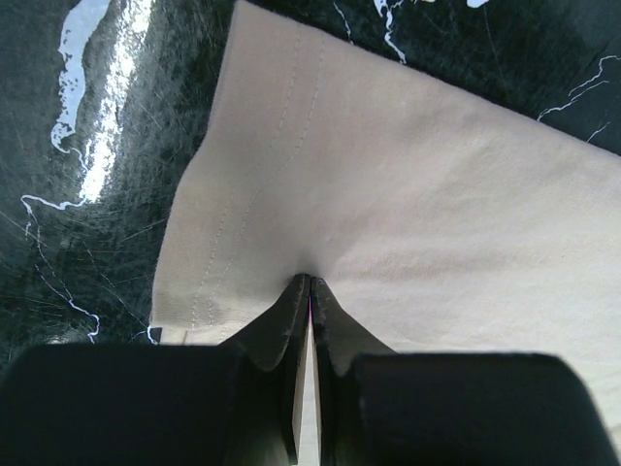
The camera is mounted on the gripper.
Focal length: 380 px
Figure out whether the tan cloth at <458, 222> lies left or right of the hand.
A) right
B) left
A
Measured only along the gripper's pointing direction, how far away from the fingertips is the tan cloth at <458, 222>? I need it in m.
0.018 meters
